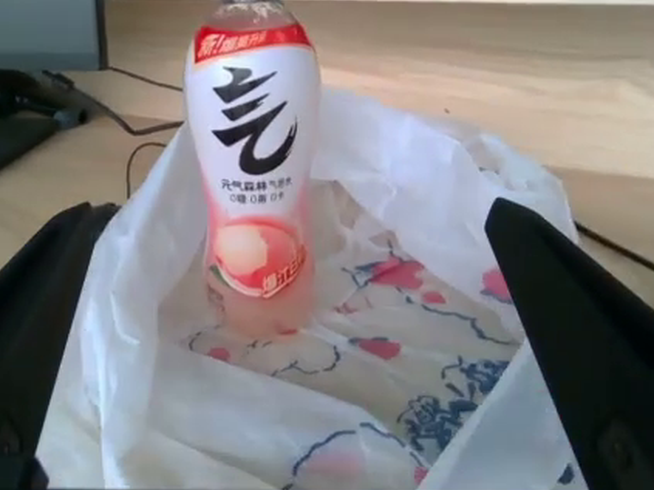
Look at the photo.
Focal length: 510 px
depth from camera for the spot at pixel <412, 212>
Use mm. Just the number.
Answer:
382
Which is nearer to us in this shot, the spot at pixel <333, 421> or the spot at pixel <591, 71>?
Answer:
spot at pixel <333, 421>
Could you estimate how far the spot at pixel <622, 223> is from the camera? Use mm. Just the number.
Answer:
446
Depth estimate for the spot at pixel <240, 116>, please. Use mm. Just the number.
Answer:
222
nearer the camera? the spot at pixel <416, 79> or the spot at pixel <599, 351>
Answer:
spot at pixel <599, 351>
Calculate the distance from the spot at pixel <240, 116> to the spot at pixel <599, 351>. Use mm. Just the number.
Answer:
172
